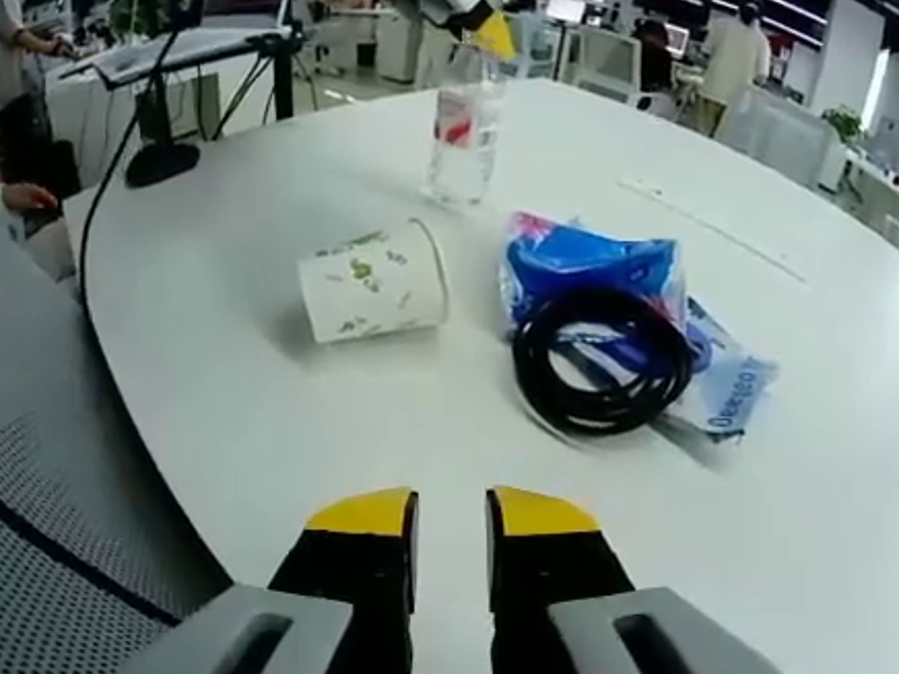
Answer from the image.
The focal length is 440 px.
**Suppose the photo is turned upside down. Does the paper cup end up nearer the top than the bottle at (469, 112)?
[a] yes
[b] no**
a

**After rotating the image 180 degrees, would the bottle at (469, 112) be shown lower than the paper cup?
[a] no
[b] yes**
b

